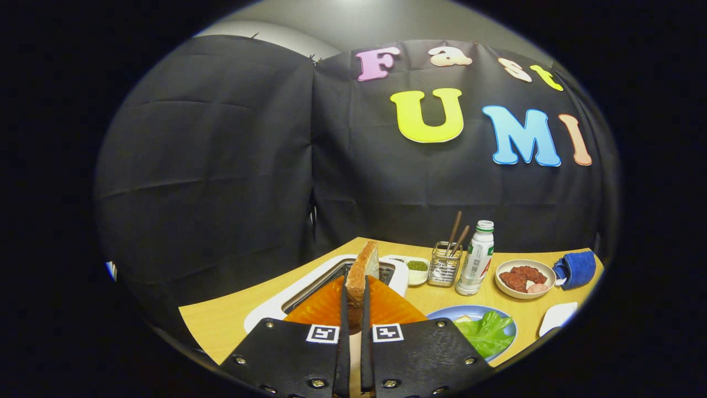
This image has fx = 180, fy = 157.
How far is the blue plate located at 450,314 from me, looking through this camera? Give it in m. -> 0.266
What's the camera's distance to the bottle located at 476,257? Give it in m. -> 0.311
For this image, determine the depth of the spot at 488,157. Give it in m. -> 0.542
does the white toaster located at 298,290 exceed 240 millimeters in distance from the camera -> No
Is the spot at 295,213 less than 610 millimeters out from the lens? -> No
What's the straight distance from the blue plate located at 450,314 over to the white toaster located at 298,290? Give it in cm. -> 30.3
